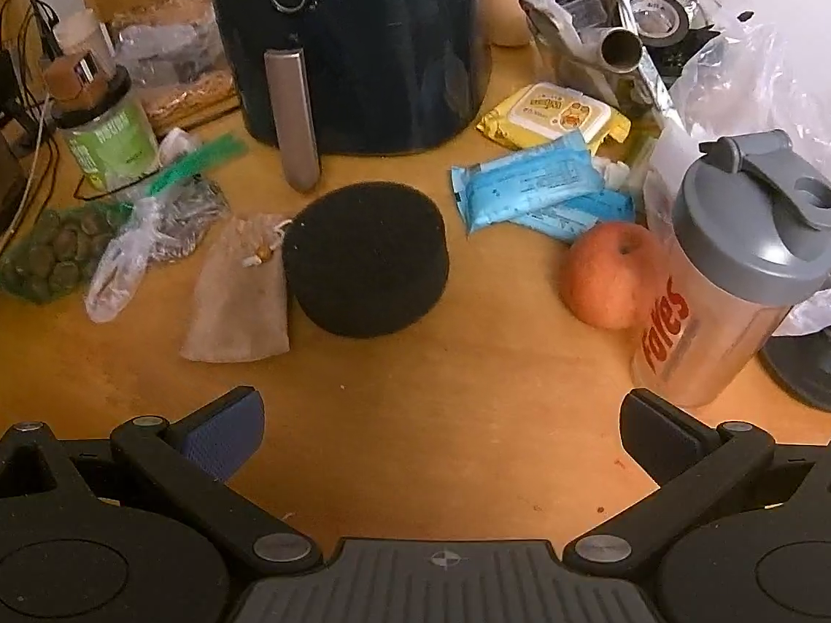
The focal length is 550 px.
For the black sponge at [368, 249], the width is 11.7 cm.
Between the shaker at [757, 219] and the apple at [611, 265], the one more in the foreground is the shaker.
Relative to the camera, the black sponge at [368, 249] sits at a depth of 38.7 cm.
